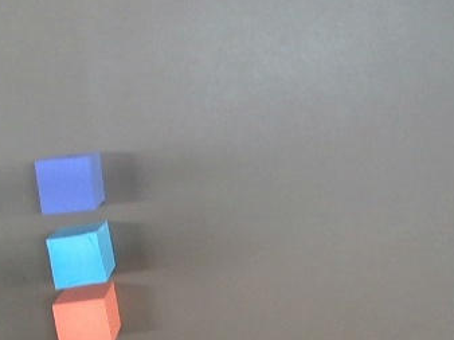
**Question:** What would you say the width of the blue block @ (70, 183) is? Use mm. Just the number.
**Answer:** 70

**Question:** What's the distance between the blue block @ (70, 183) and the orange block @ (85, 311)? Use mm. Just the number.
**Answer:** 151

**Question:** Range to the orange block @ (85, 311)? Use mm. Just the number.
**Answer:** 604

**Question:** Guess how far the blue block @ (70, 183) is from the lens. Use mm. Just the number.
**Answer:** 572

